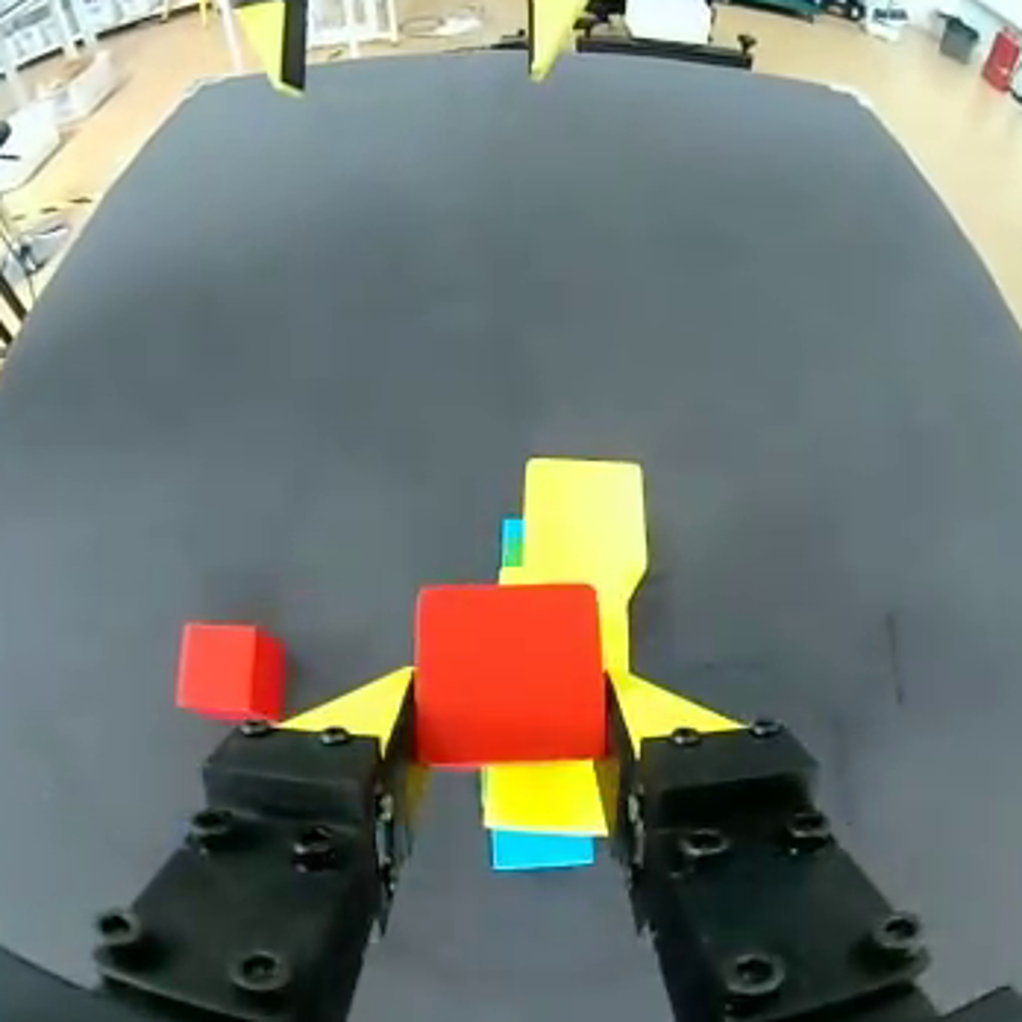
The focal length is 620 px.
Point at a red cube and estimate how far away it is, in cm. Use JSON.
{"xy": [509, 665], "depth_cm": 9.4}
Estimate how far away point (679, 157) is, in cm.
39.2
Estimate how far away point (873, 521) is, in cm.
24.7
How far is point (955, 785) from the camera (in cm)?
18.2
